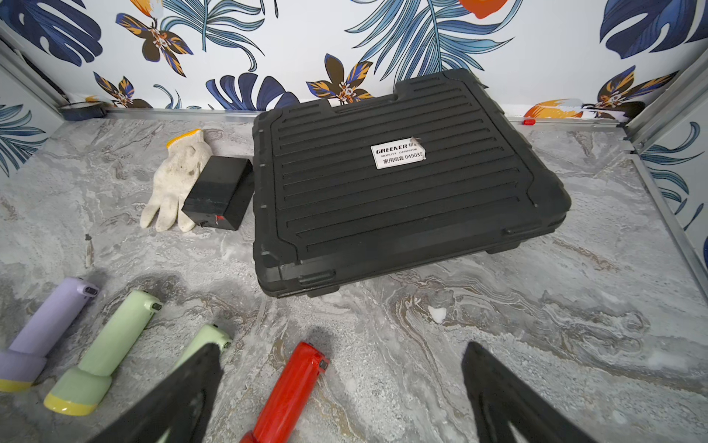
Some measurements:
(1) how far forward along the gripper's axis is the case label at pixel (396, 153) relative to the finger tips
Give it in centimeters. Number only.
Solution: 26.7
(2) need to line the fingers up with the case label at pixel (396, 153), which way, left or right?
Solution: right
